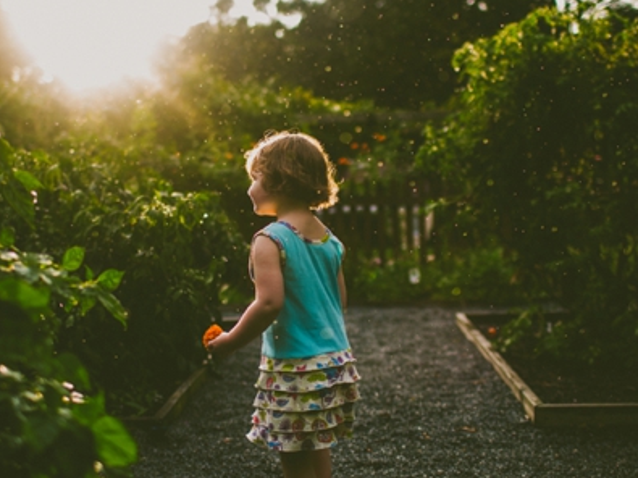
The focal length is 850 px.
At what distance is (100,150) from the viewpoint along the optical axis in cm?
643

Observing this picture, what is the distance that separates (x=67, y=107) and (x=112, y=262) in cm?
681

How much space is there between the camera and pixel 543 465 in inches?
156

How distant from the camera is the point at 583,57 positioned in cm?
554

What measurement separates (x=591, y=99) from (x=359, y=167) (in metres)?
6.55

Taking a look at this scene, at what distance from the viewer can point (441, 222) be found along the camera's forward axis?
664cm

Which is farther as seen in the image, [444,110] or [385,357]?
[444,110]

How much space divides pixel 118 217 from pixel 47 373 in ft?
11.9

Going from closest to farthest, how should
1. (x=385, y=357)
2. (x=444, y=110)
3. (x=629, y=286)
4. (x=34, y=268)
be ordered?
(x=34, y=268) < (x=629, y=286) < (x=385, y=357) < (x=444, y=110)

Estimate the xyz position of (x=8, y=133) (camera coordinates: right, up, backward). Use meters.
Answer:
(-3.77, 1.28, -10.10)

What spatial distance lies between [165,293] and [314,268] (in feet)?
6.39

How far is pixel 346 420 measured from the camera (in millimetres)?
3164

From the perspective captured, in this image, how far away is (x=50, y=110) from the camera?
10.8 meters

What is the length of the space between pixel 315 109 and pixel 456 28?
11.1 meters

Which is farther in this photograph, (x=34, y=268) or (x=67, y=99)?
(x=67, y=99)

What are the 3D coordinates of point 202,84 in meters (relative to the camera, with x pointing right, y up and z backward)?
(-1.60, 2.13, -11.56)

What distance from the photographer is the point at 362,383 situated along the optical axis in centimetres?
575

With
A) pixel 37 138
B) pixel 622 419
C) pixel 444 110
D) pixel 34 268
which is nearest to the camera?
pixel 34 268

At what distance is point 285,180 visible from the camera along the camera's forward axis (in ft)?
10.4

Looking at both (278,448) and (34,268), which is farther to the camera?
(278,448)

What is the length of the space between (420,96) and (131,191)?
1979 centimetres

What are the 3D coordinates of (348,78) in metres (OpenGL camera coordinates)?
(0.86, 4.79, -25.20)

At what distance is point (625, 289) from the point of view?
5.51 metres
